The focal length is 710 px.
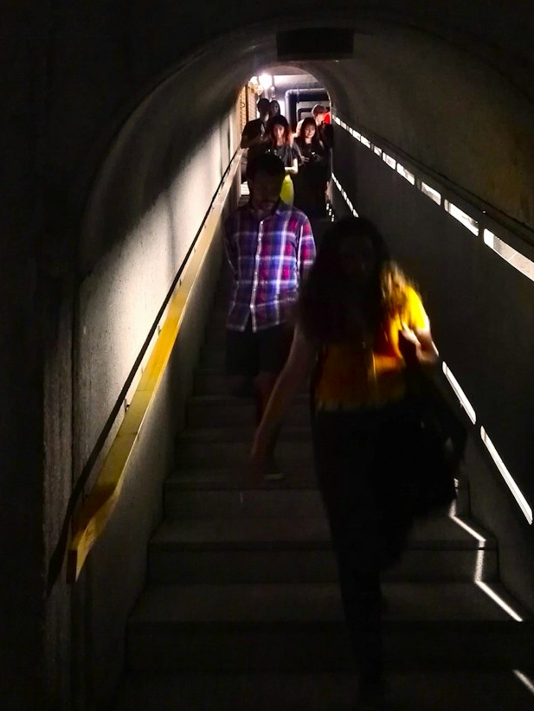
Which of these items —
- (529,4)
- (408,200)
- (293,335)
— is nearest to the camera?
(529,4)

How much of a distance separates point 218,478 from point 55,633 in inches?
70.0

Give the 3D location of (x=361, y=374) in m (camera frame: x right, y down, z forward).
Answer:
(0.34, 0.07, 2.55)

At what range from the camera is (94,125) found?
2.29m

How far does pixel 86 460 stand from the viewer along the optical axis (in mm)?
2581

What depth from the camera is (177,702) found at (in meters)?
2.93

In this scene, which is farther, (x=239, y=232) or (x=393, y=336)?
(x=239, y=232)

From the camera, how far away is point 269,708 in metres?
2.89

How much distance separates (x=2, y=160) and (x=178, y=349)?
228 centimetres

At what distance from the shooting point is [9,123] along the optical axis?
229 centimetres

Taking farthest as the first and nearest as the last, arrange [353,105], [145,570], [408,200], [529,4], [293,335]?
[353,105] > [408,200] > [145,570] > [293,335] > [529,4]

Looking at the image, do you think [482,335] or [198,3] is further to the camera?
[482,335]

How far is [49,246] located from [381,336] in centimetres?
120

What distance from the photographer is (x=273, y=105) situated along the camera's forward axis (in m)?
7.95

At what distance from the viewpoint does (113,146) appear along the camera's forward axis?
2367 mm

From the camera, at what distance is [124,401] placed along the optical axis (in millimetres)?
3082

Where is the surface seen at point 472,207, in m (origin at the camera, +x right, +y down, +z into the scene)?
(1.05, -0.76, 3.59)

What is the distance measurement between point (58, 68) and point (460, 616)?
2.72 m

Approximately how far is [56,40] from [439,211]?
2.81 meters

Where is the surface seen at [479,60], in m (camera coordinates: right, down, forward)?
(0.73, -1.02, 2.37)

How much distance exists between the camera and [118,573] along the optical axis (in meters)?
3.00

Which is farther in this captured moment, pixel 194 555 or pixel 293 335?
pixel 194 555

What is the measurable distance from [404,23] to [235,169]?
6.29 metres
